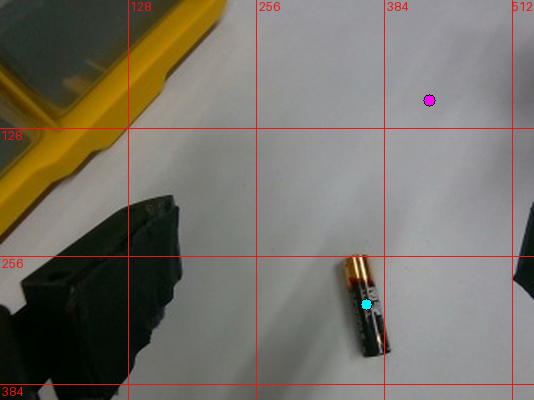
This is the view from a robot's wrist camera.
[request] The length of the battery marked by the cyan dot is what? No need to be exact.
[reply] 0.05 m
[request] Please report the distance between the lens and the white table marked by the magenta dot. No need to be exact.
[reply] 0.24 m
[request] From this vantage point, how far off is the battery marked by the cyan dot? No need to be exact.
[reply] 0.17 m
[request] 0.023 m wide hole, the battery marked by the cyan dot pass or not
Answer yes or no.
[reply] yes
